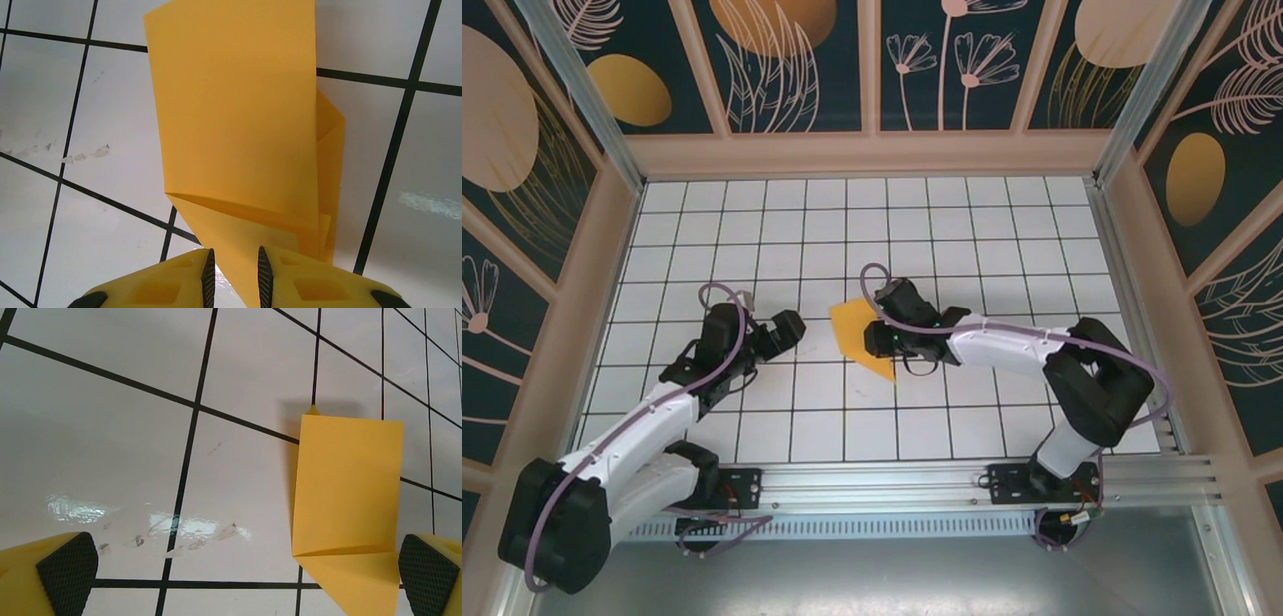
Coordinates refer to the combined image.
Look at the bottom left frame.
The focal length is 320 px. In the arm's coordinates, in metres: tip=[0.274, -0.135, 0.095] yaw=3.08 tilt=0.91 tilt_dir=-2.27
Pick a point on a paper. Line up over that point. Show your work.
Paper: at (345, 487)
Where the gripper would land: (143, 529)
Error right in the image ~ 0.137 m
Error up in the image ~ 0.025 m
Image right, in the arm's axes = (cos(yaw), sin(yaw)) = (cos(3.08), sin(3.08)) = (-0.998, 0.062)
Image up, in the arm's axes = (-sin(yaw), cos(yaw)) = (-0.062, -0.998)
Move = error right * image right + error up * image up = 0.137 * (-0.998, 0.062) + 0.025 * (-0.062, -0.998) = (-0.138, -0.016) m
Target = tip + move = (0.274, -0.135) + (-0.138, -0.016) = (0.136, -0.151) m
Distance to move = sqrt((-0.138)**2 + (-0.016)**2) = 0.139 m
Lined up before moving (within 0.02 m)? 0.139 >= 0.02, so no
